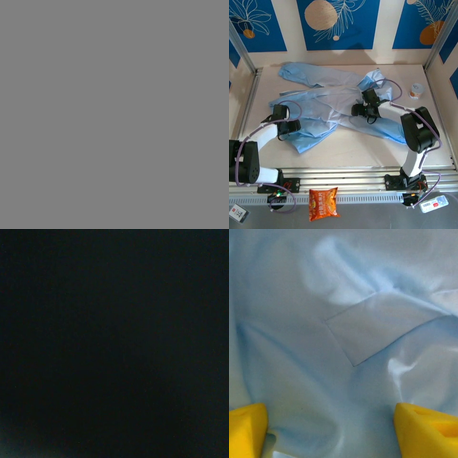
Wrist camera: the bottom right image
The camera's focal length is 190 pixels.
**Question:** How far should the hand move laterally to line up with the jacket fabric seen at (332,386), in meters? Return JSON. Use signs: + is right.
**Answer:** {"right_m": 0.001}

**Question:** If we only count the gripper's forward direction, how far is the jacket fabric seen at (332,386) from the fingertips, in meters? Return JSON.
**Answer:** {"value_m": 0.012}

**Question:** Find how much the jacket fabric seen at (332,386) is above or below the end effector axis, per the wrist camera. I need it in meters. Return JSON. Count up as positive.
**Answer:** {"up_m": 0.007}

